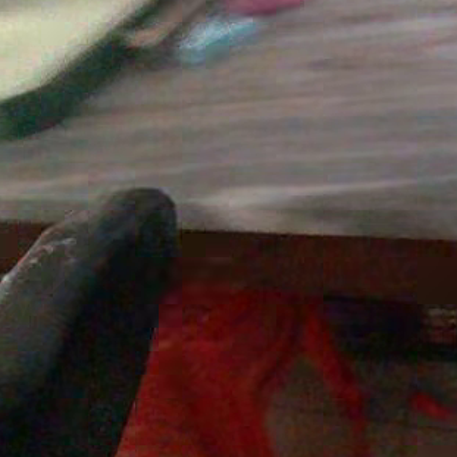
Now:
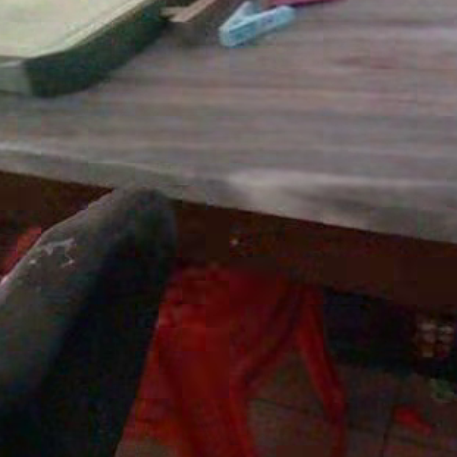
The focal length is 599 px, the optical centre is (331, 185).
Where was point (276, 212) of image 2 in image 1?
[259, 228]
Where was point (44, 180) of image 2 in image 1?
[24, 223]
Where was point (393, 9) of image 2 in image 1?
[355, 6]
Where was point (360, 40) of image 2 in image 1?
[326, 42]
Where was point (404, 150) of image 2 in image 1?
[380, 151]
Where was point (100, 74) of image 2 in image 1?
[69, 108]
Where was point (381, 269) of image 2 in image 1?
[371, 273]
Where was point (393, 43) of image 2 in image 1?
[358, 41]
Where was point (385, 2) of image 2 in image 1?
out of view
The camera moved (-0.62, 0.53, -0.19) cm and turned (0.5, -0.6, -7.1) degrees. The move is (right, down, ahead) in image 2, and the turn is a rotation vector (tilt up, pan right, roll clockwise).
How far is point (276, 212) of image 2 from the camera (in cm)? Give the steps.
Match in image 1: (259, 228)
Lens distortion: small
Corrected for the turn = (259, 228) rotated by (-0.5, 0.6, 7.1) degrees = (260, 224)
Disparity in x = 260 - 276 = -16 px
Pixels from centre = 260 - 331 = -71 px
Depth = (focal length · move right - pixels from centre · move ahead) / disparity = (599 · (-0.62) - (-71) · (-0.19)) / (-16) = (-371.38 - 13.49) / (-16) = -384.87 / (-16) = 24.1 cm
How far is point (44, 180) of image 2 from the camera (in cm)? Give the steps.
Match in image 1: (24, 223)
Lens distortion: small
Corrected for the turn = (24, 223) rotated by (-0.5, 0.6, 7.1) degrees = (29, 190)
Disparity in x = 29 - 44 = -15 px
Pixels from centre = 29 - 331 = -302 px
Depth = (focal length · move right - pixels from centre · move ahead) / disparity = (599 · (-0.62) - (-302) · (-0.19)) / (-15) = (-371.38 - 57.38) / (-15) = -428.76 / (-15) = 28.6 cm
